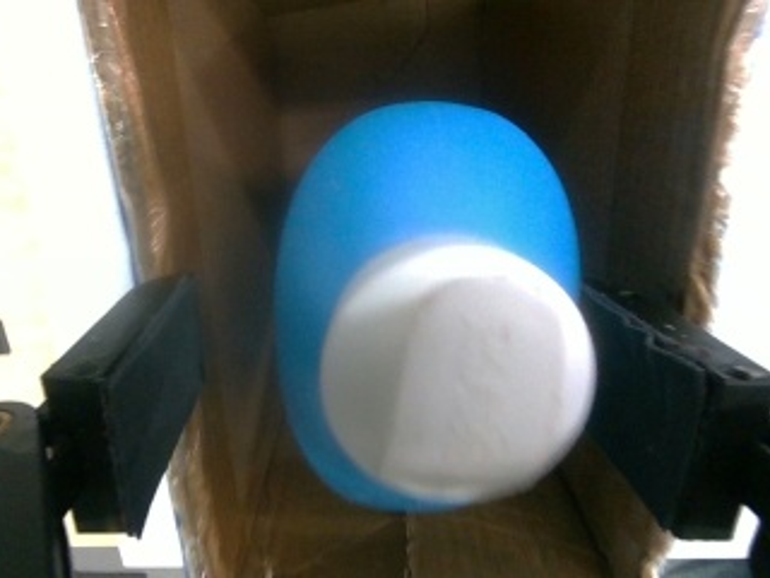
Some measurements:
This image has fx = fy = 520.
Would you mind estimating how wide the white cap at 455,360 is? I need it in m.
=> 0.031 meters
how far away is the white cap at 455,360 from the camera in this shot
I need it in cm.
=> 6.1 centimeters
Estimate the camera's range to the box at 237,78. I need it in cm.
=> 16.0 centimeters
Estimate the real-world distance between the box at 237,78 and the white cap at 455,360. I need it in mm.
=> 130 millimeters
